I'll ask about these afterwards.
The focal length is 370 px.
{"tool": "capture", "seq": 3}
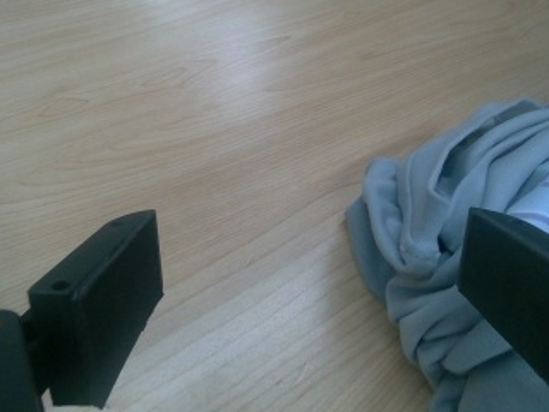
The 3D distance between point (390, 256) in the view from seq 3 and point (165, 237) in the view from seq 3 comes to twelve centimetres.
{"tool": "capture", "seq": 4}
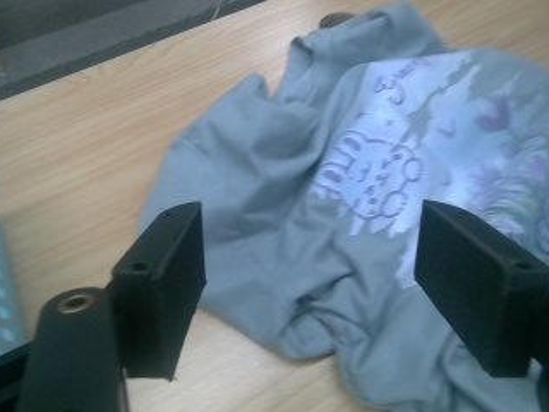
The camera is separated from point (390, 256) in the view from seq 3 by fourteen centimetres.
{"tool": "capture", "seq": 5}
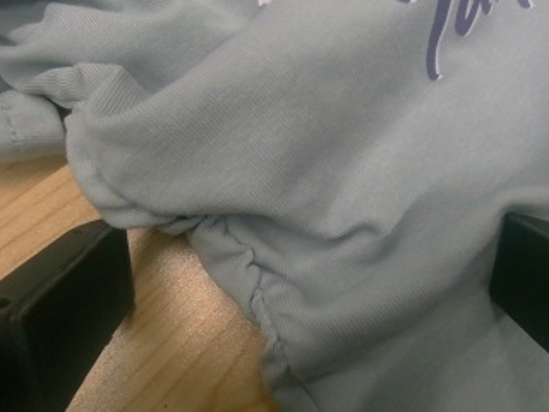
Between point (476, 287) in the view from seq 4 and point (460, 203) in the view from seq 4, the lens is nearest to point (476, 287) in the view from seq 4.
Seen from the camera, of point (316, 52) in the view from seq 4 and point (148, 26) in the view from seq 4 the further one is point (148, 26) in the view from seq 4.
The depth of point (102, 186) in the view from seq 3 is twenty-two centimetres.
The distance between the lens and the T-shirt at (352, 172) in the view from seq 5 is nine centimetres.
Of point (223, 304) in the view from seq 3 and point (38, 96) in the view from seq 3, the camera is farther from point (38, 96) in the view from seq 3.
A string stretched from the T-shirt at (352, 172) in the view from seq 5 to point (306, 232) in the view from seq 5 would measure two centimetres.
